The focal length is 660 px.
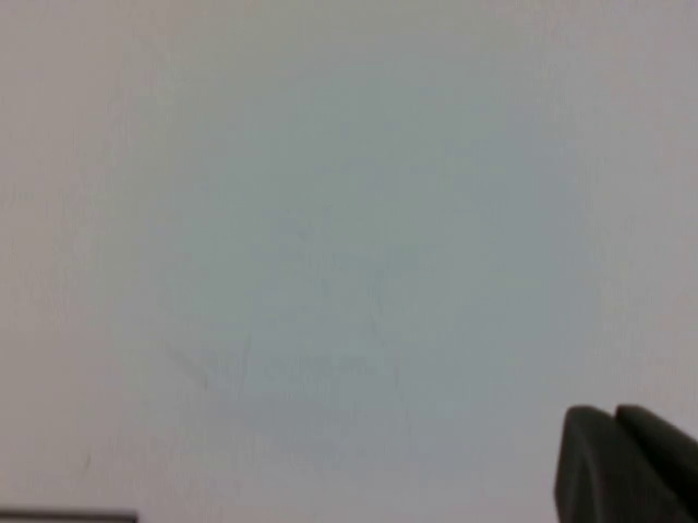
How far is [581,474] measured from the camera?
0.105 metres

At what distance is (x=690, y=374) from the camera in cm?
52.7

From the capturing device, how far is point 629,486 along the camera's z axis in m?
0.088

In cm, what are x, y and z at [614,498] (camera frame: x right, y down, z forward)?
(3.5, 2.9, 8.7)

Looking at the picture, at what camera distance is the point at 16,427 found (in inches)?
21.70

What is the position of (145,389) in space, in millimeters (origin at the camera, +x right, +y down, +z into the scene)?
(-165, 93, 544)

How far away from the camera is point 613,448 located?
9.8cm

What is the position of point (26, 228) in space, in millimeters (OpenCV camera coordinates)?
(-256, -38, 533)

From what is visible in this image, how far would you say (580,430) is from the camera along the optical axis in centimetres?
10.8

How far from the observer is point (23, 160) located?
527 millimetres

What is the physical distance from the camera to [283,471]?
0.548m

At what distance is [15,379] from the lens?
546 millimetres
